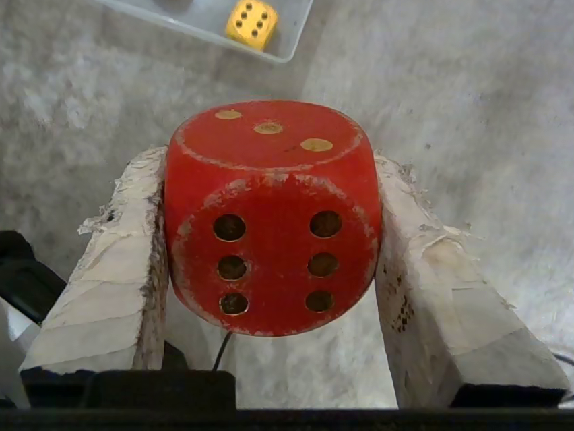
A gripper closing on the yellow die needs an opening of about 5.2 cm.
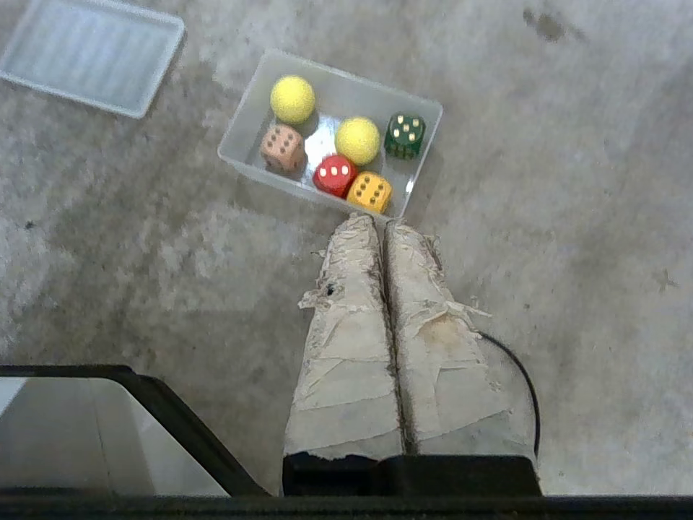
A gripper closing on the tennis ball at (x=291, y=94) needs an opening of about 6.2 cm.
